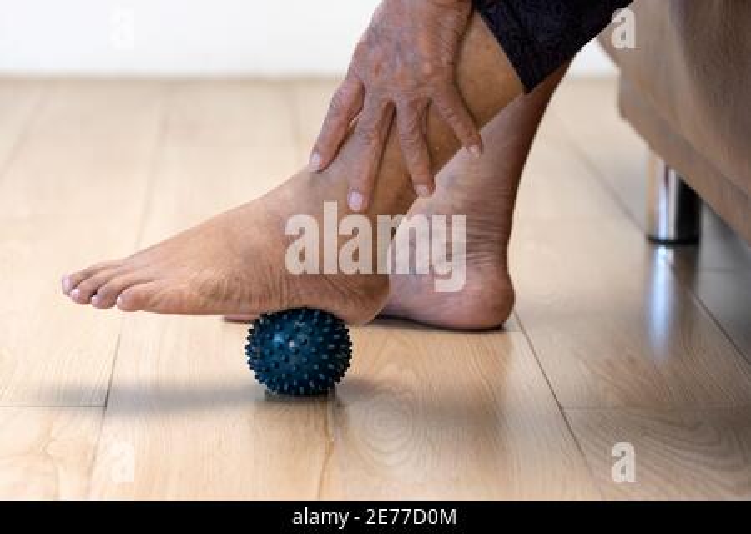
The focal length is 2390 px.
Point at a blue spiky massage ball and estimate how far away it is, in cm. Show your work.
Location: (299, 351)
Opposite edges: (246, 351), (351, 352)
Apparent size = sqrt((351 - 246)^2 + (352 - 351)^2) = 105 px
Actual size ≈ 7.5 cm
Depth = focal length * actual size / apparent size = 2390 * 7.5 / 105 = 170.7 cm
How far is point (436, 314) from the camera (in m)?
1.909
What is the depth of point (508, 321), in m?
1.958
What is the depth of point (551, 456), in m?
1.636
